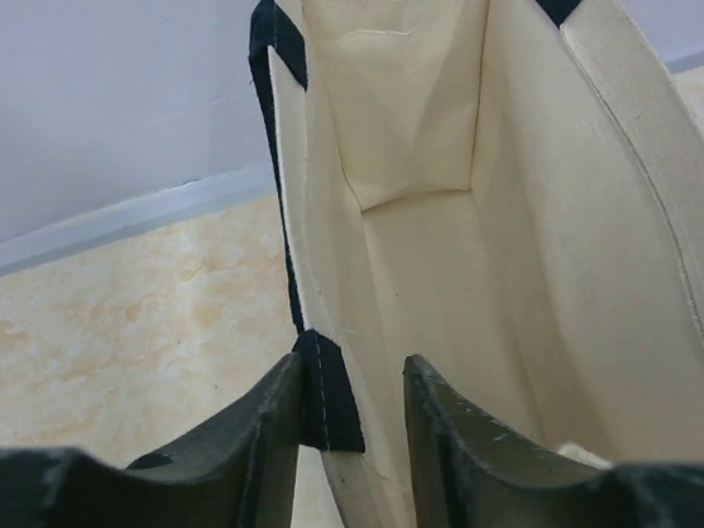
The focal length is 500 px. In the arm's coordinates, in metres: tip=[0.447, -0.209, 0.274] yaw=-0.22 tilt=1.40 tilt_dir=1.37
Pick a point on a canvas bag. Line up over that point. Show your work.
Canvas bag: at (425, 236)
Where the gripper would land: (354, 367)
Gap right in the image ~ 0.034 m
Gap up in the image ~ 0.230 m
Image right, in the arm's axes = (cos(yaw), sin(yaw)) = (cos(-0.22), sin(-0.22)) = (0.976, -0.218)
Image up, in the arm's axes = (-sin(yaw), cos(yaw)) = (0.218, 0.976)
Move = gap right * image right + gap up * image up = 0.034 * (0.976, -0.218) + 0.230 * (0.218, 0.976) = (0.083, 0.217) m
Goal = tip + move = (0.447, -0.209) + (0.083, 0.217) = (0.530, 0.008) m
Length of the move = sqrt(0.083**2 + 0.217**2) = 0.232 m
Lined up to begin with (within 0.02 m)? 0.232 >= 0.02, so no
